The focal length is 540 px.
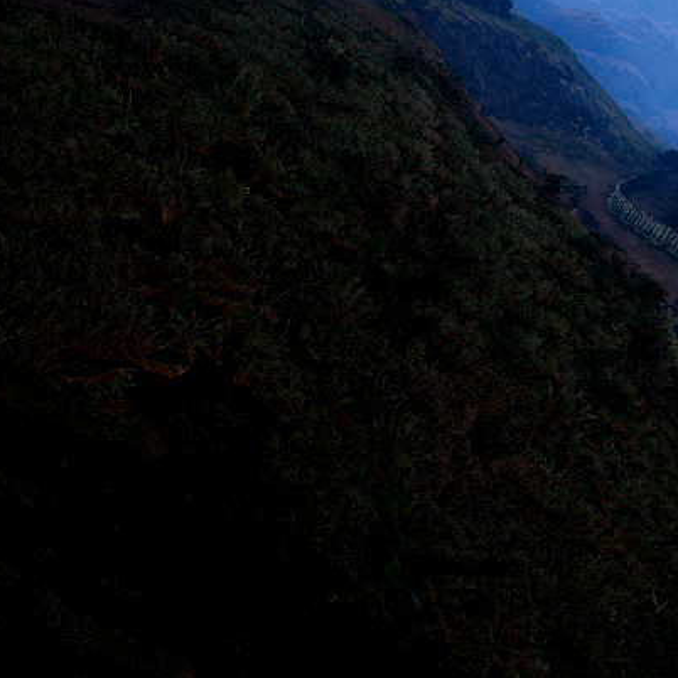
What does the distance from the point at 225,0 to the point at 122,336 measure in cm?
1062

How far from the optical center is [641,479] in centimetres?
530

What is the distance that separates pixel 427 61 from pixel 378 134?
7.80 meters

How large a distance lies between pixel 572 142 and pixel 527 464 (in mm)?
40990

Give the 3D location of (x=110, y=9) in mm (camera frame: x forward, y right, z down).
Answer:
(6574, -2791, -4053)

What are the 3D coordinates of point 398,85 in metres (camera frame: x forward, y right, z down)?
(10.78, 1.24, -5.19)

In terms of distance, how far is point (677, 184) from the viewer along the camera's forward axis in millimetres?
39120

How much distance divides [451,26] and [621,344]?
114 ft

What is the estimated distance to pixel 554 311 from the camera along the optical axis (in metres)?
7.11

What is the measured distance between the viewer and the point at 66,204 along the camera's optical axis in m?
2.93

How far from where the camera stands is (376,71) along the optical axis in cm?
1095

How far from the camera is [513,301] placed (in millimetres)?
6518

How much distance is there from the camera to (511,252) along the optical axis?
713 cm

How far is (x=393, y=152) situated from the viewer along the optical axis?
303 inches

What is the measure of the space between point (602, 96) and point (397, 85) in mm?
45196

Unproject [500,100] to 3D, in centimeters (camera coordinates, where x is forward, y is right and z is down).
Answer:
(3750, 1156, -1707)

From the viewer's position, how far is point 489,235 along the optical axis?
7719 millimetres

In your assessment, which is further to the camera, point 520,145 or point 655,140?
point 655,140

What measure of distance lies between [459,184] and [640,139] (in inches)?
1877
